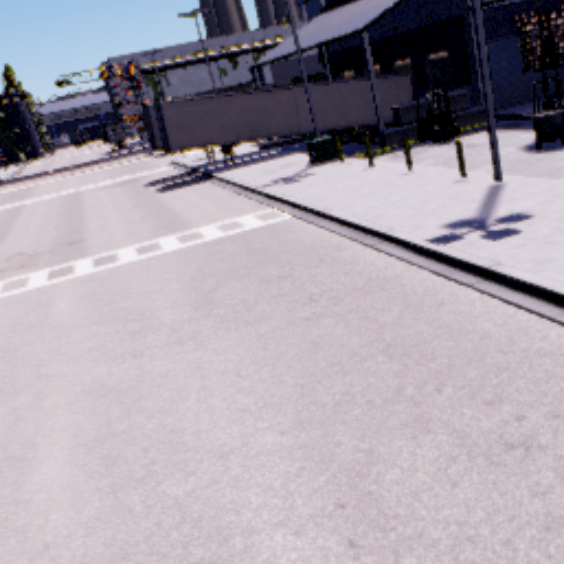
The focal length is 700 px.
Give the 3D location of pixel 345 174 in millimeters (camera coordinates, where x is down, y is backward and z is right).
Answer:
(-4219, -29248, 2761)

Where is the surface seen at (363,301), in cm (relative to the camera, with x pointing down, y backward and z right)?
(43, -1350, 162)

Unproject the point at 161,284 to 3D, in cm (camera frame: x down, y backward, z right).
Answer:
(17, -1910, -300)

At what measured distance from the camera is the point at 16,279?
81.2ft

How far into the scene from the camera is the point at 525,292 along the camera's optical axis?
454 inches

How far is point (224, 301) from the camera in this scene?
52.3 ft

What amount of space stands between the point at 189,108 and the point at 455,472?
37461mm

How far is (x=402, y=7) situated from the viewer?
43.7 meters

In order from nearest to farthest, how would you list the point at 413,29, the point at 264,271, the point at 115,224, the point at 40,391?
the point at 40,391
the point at 264,271
the point at 115,224
the point at 413,29

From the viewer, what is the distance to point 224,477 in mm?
8316

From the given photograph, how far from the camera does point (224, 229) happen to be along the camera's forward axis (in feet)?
81.7

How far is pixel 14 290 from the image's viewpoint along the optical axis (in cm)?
2298

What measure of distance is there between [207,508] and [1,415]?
19.7 feet

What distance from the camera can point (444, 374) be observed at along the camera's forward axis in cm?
947

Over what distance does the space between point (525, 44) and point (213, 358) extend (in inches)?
816

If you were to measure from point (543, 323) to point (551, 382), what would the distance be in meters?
2.06

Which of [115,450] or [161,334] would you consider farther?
[161,334]

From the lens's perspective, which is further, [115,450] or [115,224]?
[115,224]

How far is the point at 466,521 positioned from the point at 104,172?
65.8 m

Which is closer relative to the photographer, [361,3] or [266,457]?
[266,457]

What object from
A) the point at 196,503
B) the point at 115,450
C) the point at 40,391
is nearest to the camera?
the point at 196,503

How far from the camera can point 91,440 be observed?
34.2ft

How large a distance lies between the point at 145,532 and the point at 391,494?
8.90ft
